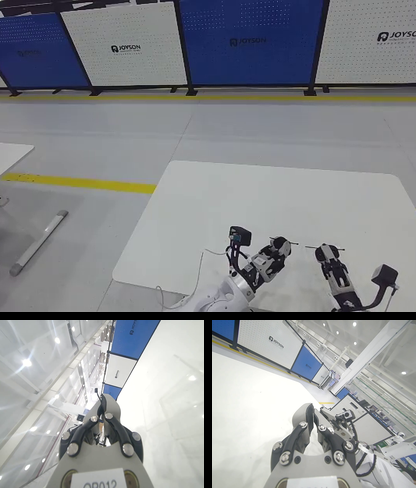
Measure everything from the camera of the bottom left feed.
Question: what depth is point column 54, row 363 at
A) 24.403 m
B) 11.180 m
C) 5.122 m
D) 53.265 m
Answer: C

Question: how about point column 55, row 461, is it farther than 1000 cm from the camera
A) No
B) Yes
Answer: A

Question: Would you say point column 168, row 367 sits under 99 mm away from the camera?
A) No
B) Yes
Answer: A

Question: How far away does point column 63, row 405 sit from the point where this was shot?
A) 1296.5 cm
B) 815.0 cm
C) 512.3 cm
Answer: C

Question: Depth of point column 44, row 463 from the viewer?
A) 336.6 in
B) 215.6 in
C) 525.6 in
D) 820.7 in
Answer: B

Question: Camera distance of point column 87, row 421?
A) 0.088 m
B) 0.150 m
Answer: A

